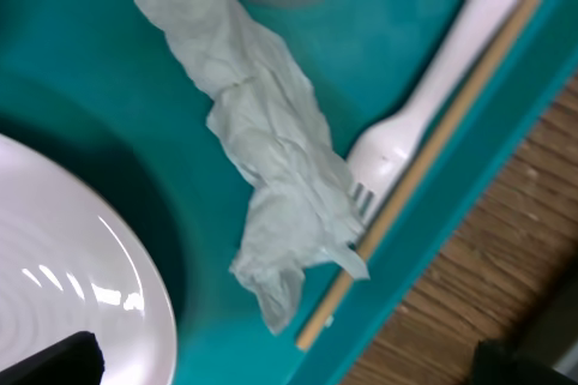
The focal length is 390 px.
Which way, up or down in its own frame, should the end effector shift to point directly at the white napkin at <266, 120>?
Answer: Up.
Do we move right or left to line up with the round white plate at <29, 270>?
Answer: Left.
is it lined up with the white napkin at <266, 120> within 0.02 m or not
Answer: No.
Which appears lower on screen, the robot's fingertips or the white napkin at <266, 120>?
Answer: The robot's fingertips.
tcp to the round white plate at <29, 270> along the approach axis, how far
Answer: 2.7 in.
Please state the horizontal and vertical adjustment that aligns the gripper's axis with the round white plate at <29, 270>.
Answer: Left 4.3 in / down 0.8 in.
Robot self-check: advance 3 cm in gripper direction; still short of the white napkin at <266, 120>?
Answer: Yes.
